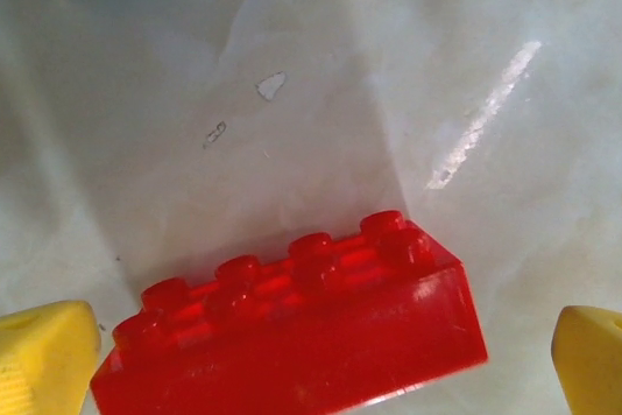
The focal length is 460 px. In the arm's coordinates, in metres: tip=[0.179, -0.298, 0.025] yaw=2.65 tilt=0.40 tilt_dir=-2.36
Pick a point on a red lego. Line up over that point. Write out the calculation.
Red lego: pixel (266, 349)
Spot straight below the gripper: (325, 327)
Offset right in the image ~ -0.013 m
Offset up in the image ~ 0.005 m (measured in the arm's xy plane; from this camera angle, the point appears below the landing spot)
Image right, in the arm's axes = (cos(yaw), sin(yaw)) = (cos(2.65), sin(2.65)) = (-0.882, 0.472)
Image up, in the arm's axes = (-sin(yaw), cos(yaw)) = (-0.472, -0.882)
Move = offset right * image right + offset up * image up = -0.013 * (-0.882, 0.472) + 0.005 * (-0.472, -0.882) = (0.009, -0.011) m
Target = tip + move = (0.179, -0.298) + (0.009, -0.011) = (0.188, -0.309) m
Distance to move = sqrt(0.009**2 + (-0.011)**2) = 0.014 m
Lined up to begin with (within 0.02 m)? 0.014 < 0.02, so yes
